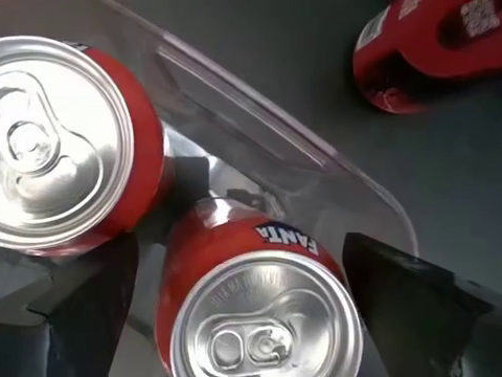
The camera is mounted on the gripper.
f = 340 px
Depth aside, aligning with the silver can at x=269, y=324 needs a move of 0.2 in right and 0.3 in down.
